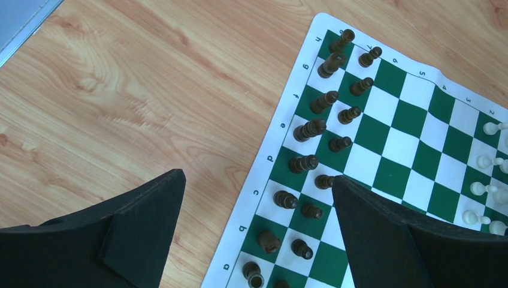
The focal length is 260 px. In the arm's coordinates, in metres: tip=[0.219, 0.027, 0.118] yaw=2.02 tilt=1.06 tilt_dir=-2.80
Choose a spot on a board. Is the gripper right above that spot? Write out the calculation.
Board: pixel (419, 137)
Where the gripper would land: (237, 185)
Error right in the picture ≈ 0.211 m
Error up in the picture ≈ 0.060 m
Picture right, in the arm's axes = (cos(yaw), sin(yaw)) = (cos(2.02), sin(2.02)) = (-0.434, 0.901)
Picture up, in the arm's axes = (-sin(yaw), cos(yaw)) = (-0.901, -0.434)
Move = error right · picture right + error up · picture up = 0.211 · (-0.434, 0.901) + 0.060 · (-0.901, -0.434) = (-0.146, 0.164) m
Goal = tip + move = (0.219, 0.027) + (-0.146, 0.164) = (0.073, 0.191) m
Distance to move = √((-0.146)² + 0.164²) = 0.220 m
Lined up (within 0.02 m)? 0.220 ≥ 0.02, so no
